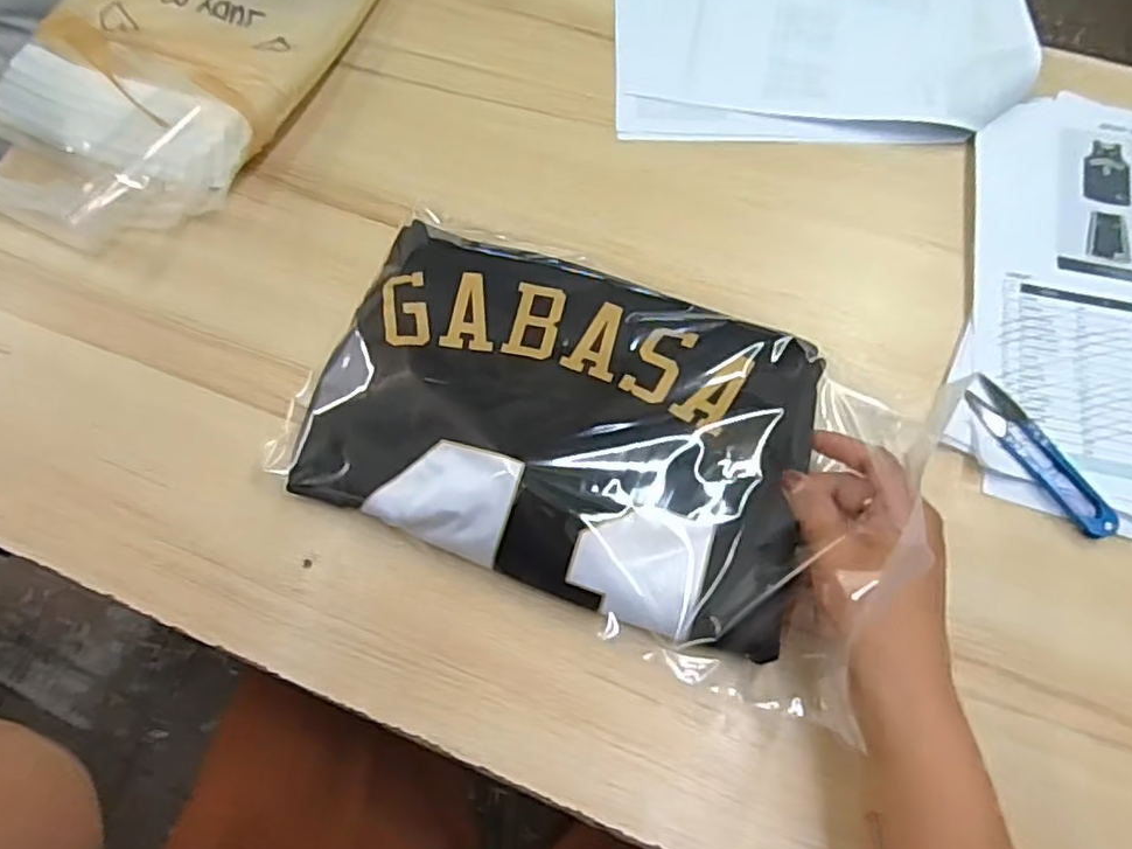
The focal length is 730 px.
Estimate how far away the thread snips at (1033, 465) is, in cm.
41.4
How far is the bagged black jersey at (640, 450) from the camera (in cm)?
41.4
